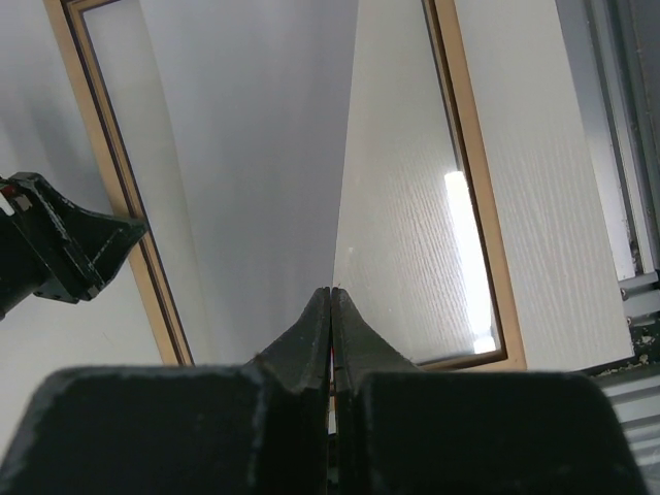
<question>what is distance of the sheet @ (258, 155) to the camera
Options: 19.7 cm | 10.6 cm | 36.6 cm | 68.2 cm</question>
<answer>36.6 cm</answer>
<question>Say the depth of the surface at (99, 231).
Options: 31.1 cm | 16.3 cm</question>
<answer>31.1 cm</answer>
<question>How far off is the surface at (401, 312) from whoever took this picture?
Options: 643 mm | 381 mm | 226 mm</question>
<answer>381 mm</answer>
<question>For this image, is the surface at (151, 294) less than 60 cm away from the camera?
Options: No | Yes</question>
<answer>Yes</answer>
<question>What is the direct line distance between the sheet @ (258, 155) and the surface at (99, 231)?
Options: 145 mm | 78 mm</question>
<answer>145 mm</answer>
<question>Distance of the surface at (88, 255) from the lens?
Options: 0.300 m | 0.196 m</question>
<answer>0.300 m</answer>
